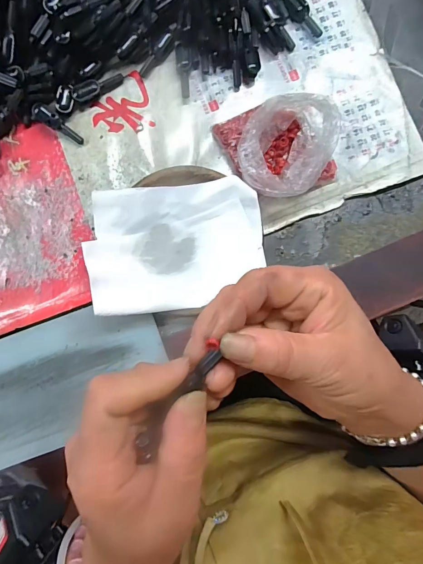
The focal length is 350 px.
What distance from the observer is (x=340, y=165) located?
27.7 centimetres

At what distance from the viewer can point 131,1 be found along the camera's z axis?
9.40 inches

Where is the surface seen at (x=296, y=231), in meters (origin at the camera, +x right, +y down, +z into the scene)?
(0.069, -0.042, 0.280)

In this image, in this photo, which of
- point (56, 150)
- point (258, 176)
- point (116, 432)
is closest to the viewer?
point (116, 432)

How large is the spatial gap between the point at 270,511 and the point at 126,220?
0.24 meters

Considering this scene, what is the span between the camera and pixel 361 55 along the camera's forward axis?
0.894 ft

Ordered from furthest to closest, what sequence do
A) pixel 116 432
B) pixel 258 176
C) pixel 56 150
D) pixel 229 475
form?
1. pixel 229 475
2. pixel 56 150
3. pixel 258 176
4. pixel 116 432

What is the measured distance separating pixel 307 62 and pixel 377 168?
10.5 cm

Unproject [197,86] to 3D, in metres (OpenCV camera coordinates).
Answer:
(-0.012, -0.163, 0.273)

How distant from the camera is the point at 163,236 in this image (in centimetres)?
27.0

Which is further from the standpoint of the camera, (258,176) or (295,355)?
(258,176)

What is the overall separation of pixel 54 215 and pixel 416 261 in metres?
0.30

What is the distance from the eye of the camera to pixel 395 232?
0.927 ft

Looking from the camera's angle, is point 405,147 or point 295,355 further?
point 405,147

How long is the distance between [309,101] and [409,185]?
10.9 cm

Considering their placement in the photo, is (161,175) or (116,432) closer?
(116,432)

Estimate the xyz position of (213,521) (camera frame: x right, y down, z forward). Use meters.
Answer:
(0.001, 0.167, 0.263)

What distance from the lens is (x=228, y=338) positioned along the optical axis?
16.8 centimetres

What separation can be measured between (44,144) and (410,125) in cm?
30.0

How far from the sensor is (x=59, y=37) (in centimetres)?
23.9

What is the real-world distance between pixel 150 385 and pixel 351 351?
0.331 feet

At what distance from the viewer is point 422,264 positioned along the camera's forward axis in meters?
0.29

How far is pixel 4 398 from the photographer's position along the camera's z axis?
272mm
